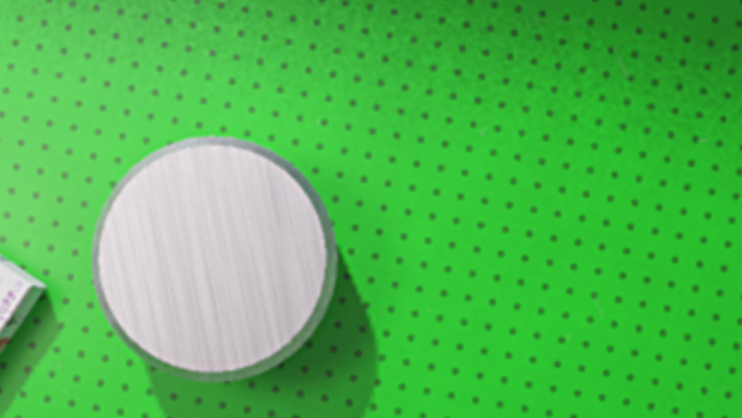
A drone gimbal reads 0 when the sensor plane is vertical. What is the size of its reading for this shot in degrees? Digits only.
82
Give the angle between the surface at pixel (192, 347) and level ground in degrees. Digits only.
0
